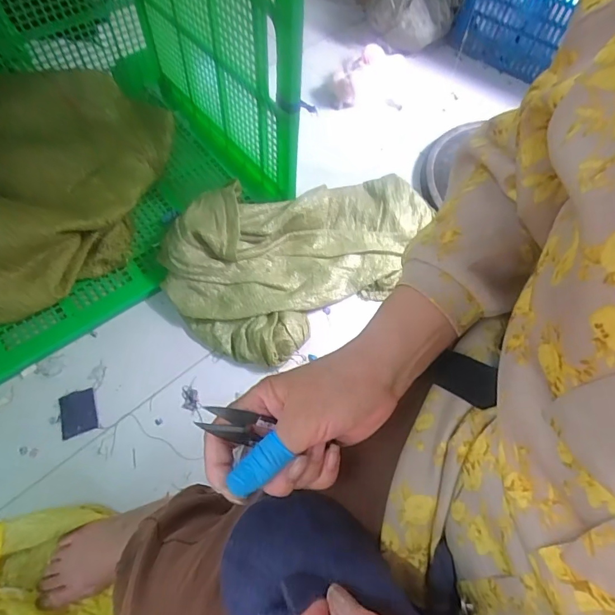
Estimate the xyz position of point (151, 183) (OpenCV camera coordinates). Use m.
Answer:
(-0.356, -0.282, 1.001)

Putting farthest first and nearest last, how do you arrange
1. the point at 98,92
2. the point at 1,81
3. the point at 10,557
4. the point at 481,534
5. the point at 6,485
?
the point at 98,92 → the point at 1,81 → the point at 6,485 → the point at 10,557 → the point at 481,534

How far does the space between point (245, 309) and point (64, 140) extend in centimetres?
52.0

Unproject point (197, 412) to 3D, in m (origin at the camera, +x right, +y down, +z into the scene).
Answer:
(-0.200, 0.192, 0.801)

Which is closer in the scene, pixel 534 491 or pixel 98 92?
pixel 534 491

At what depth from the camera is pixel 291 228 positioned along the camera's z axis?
97.2cm

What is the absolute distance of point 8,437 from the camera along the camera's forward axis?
0.77 meters

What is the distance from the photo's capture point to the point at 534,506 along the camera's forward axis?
233mm

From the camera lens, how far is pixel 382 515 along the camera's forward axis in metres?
0.32

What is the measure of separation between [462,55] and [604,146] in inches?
51.87

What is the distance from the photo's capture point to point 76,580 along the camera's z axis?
639 millimetres

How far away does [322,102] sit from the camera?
120.6 cm

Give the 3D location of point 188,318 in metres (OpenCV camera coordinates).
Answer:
(-0.235, 0.022, 0.871)

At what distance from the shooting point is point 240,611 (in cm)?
26.5

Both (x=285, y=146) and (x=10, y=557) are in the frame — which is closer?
(x=10, y=557)

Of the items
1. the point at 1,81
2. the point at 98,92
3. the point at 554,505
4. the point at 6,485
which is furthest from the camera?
the point at 98,92

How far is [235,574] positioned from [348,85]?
1.20 meters

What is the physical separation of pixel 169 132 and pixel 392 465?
0.99m

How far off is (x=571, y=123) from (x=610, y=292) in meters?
0.08

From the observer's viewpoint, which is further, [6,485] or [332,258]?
[332,258]

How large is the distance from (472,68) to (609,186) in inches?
54.14

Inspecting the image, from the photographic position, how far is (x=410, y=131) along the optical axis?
1.30 metres

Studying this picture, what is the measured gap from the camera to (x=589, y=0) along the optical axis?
0.21 m
